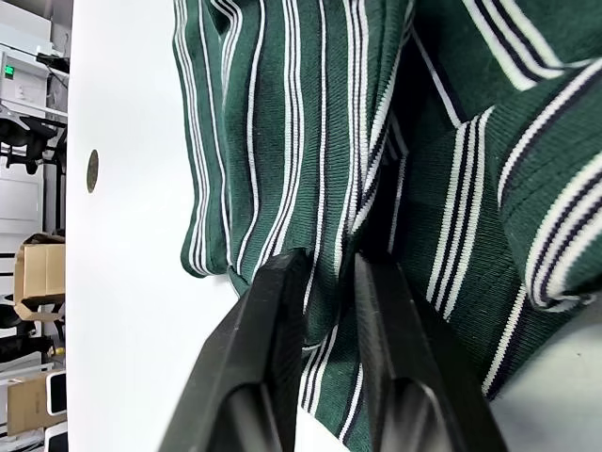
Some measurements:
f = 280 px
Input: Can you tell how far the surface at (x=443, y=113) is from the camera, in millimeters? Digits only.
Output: 86
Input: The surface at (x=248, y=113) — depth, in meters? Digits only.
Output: 0.137
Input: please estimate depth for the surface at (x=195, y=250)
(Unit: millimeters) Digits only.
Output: 175
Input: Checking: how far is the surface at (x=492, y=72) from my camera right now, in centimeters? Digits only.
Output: 7.7
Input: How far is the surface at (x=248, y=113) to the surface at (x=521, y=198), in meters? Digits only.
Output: 0.119
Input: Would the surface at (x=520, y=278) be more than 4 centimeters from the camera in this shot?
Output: yes
